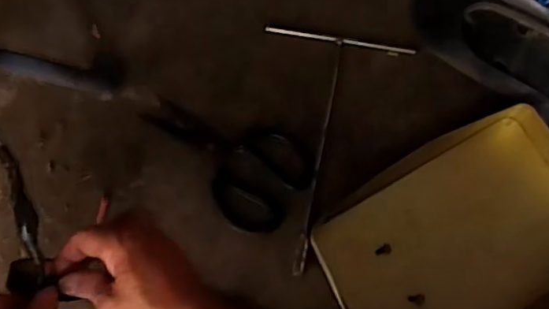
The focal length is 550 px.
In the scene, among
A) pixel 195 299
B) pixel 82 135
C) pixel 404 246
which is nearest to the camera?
pixel 195 299

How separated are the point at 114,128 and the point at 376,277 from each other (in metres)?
0.373

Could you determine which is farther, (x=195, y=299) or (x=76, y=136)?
(x=76, y=136)

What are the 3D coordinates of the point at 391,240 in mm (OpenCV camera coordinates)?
(141, 103, 647)

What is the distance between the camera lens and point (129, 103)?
73.0 cm

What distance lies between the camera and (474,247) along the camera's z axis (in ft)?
2.101

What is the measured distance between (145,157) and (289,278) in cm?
23.3

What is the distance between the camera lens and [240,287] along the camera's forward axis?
0.663 metres

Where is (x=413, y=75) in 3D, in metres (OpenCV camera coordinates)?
(0.181, -0.102, 0.694)

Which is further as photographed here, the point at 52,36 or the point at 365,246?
the point at 52,36

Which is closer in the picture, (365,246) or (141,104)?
(365,246)

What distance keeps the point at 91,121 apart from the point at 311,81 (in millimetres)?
280

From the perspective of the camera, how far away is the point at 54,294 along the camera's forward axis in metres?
0.447

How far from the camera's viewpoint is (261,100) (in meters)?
0.708

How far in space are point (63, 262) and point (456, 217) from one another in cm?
43.2

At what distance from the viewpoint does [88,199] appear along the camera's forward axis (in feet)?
2.308

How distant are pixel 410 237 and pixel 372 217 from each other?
5.2cm

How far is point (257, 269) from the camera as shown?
660mm

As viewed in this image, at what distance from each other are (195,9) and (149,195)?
0.252 metres

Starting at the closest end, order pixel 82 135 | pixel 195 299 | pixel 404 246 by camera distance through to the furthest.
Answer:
pixel 195 299 → pixel 404 246 → pixel 82 135

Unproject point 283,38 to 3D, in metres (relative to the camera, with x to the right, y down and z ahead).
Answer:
(0.014, -0.151, 0.717)

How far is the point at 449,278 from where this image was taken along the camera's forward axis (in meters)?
0.631

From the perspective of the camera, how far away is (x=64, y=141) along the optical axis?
0.721 meters
